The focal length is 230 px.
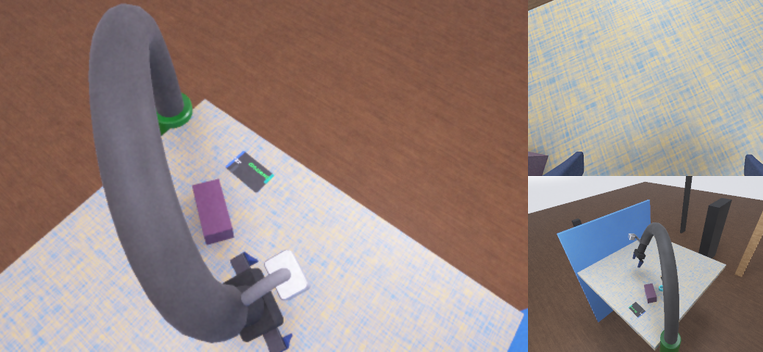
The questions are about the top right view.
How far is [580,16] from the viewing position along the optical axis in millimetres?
321

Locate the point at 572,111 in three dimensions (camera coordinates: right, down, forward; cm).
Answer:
(-8.5, 2.7, 28.6)

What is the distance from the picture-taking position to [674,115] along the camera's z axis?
261 mm

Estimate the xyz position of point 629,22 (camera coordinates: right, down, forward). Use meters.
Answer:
(-0.021, -0.087, 0.304)

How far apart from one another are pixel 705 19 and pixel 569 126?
21.0 cm

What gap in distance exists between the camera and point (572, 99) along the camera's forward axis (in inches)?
11.43

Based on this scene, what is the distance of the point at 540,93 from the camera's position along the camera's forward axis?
0.30 meters

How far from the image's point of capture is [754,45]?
0.26 meters

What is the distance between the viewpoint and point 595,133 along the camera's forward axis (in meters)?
0.27

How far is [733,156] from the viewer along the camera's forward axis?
237mm

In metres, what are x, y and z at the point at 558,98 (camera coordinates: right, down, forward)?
(-0.104, 0.011, 0.295)

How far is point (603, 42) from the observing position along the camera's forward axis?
304 mm

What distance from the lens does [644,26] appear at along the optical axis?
0.979 feet
